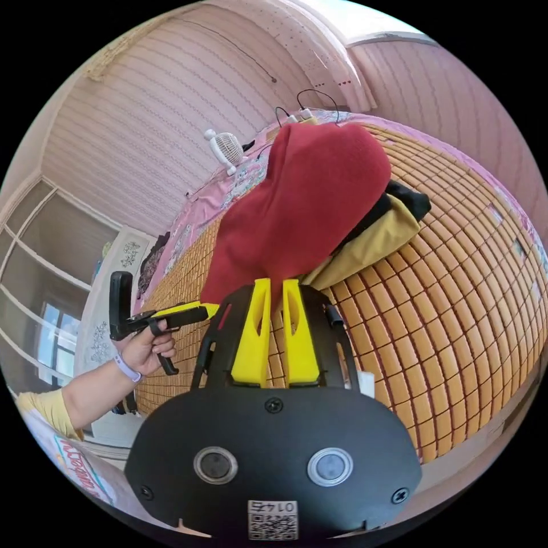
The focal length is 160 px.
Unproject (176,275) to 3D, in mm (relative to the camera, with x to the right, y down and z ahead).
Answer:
(-479, -20, 694)

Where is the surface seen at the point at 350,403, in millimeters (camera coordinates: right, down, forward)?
(26, 43, 42)

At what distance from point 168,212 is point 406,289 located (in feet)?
7.136

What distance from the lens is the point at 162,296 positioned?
744 millimetres

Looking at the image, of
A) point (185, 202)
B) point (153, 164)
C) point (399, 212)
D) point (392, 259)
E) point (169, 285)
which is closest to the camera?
point (399, 212)

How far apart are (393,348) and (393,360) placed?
0.015 meters

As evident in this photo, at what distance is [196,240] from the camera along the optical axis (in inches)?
27.48

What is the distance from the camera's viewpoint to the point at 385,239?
16.7 cm

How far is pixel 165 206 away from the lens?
1.499 metres

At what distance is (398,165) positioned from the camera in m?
0.213

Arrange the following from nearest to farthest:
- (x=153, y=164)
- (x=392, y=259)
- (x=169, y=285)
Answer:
(x=392, y=259)
(x=169, y=285)
(x=153, y=164)

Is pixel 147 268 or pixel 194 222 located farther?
pixel 147 268

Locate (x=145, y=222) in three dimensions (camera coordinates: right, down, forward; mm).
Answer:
(-1633, -724, 1546)

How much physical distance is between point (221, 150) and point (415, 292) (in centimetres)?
103.6

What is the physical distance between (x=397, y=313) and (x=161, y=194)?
210.6 cm

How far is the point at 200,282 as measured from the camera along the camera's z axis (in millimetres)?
502

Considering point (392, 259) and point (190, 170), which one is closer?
point (392, 259)

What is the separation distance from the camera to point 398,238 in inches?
6.27

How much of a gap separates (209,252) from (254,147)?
2.783 ft

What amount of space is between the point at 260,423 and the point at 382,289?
210 millimetres

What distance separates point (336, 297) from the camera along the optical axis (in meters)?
0.219

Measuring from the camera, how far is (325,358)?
0.063 metres

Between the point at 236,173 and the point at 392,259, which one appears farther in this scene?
the point at 236,173
